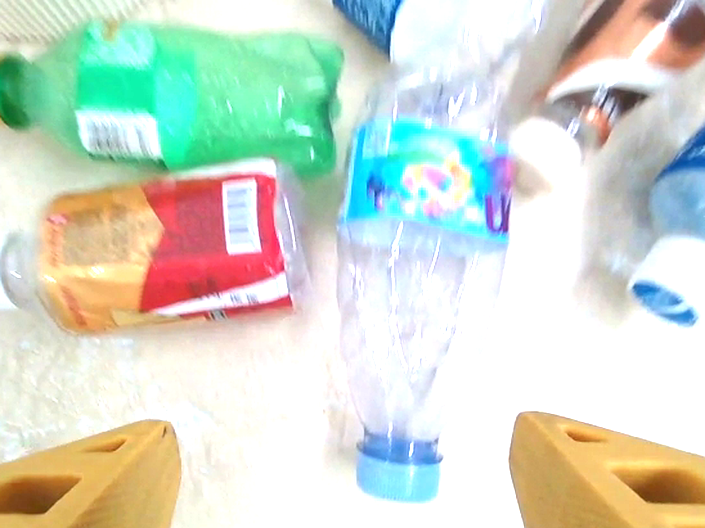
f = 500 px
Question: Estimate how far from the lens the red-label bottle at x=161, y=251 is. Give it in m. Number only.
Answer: 0.171

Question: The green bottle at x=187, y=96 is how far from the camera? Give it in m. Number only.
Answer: 0.187

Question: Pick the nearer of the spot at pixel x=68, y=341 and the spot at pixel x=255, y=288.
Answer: spot at pixel x=255, y=288

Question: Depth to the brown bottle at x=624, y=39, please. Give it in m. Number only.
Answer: 0.205

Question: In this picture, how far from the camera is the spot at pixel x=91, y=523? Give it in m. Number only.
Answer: 0.064

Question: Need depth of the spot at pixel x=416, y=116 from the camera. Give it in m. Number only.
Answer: 0.189

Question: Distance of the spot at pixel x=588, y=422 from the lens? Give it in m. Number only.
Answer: 0.217

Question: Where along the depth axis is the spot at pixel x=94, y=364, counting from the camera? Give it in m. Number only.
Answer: 0.219

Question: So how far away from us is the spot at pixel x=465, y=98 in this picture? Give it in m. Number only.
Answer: 0.197

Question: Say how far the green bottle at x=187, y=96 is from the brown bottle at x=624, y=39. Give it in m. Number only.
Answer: 0.178

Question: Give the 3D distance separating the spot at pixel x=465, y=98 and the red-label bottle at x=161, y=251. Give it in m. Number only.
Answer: 0.129

